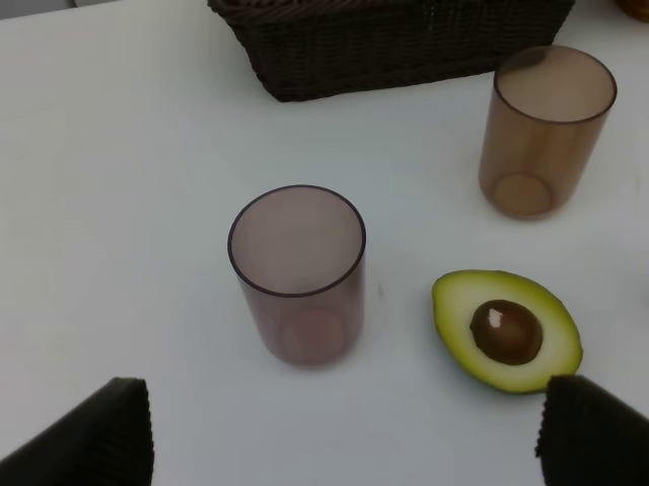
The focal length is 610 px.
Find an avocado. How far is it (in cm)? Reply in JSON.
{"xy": [507, 330], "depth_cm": 34.0}
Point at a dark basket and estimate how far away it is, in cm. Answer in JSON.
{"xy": [406, 50], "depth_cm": 48.9}
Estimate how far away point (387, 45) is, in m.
0.48
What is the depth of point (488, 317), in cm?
34.7
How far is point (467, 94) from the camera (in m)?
0.52
